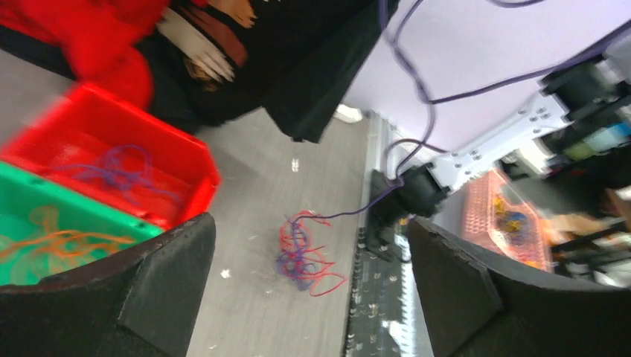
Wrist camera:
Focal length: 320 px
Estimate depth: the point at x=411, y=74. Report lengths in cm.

roughly 74.2 centimeters

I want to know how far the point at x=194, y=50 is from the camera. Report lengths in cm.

roughly 49.5 centimeters

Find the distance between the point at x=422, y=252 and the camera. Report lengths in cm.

roughly 12.6 centimeters

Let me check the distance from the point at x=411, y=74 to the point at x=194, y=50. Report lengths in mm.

roughly 480 millimeters

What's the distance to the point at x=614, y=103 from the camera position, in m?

roughly 0.411 meters

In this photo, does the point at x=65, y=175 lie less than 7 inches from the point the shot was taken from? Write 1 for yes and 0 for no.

0

